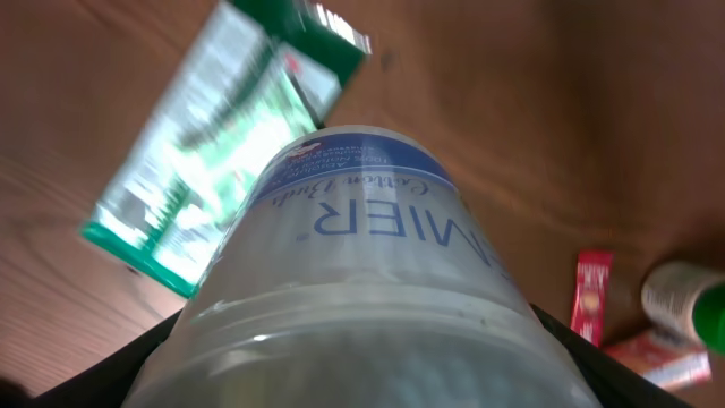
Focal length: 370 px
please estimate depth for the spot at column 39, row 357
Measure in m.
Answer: 0.376 m
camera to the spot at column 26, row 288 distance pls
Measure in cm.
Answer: 36.9 cm
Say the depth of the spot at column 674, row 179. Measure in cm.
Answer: 37.0 cm
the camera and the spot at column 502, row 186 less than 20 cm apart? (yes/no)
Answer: no
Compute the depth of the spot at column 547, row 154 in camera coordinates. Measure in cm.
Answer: 36.5 cm
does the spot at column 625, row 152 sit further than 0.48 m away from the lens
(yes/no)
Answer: no
